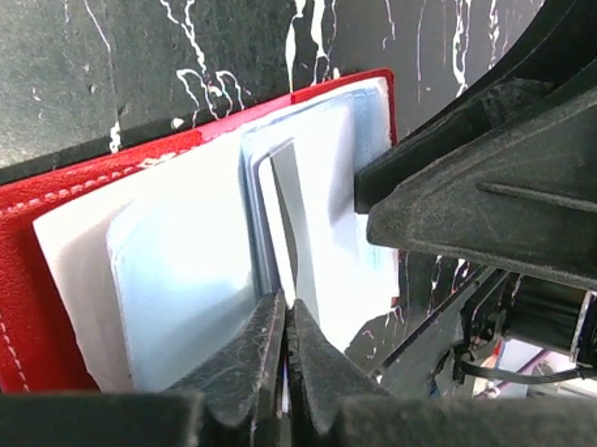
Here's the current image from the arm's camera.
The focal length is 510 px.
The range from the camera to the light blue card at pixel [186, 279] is 0.126 m.
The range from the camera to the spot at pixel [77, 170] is 0.105 m.
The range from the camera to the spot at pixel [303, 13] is 0.159 m.
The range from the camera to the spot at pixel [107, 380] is 0.114 m.
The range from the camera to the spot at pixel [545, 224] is 0.159 m.
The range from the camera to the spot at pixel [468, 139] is 0.178 m.
